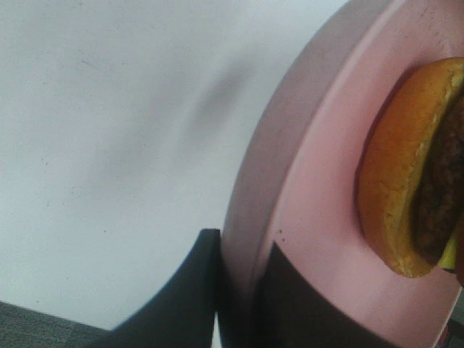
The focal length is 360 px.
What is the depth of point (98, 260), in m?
0.23
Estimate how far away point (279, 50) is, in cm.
29.9
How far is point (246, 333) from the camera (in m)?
0.08
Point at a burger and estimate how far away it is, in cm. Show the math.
Position in the image: (413, 170)
Endpoints: (409, 75), (409, 277)
Span in pixels = 277 − 75 = 202 px
Physical span ≈ 8.0 cm
Depth = focal length × physical span ÷ span in pixels = 360 × 8.0 ÷ 202 = 14.3 cm
